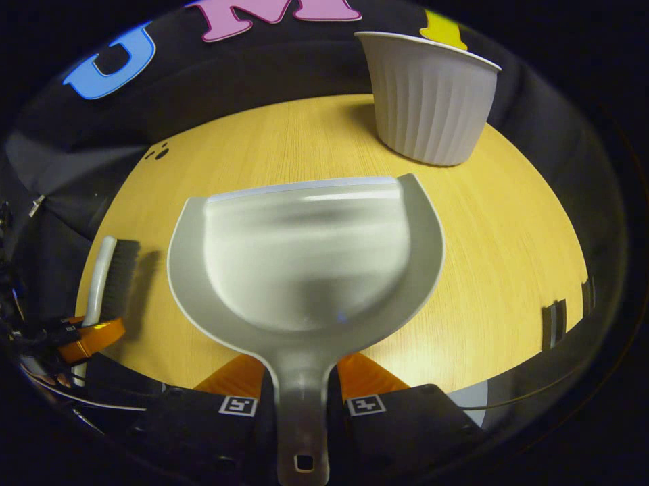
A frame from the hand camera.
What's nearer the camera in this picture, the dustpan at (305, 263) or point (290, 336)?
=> point (290, 336)
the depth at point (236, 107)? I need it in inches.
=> 16.5
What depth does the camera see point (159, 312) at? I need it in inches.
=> 7.5
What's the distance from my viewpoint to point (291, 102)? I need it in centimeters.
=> 43.0
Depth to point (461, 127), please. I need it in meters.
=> 0.199
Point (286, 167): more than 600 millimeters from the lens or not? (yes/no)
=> No.
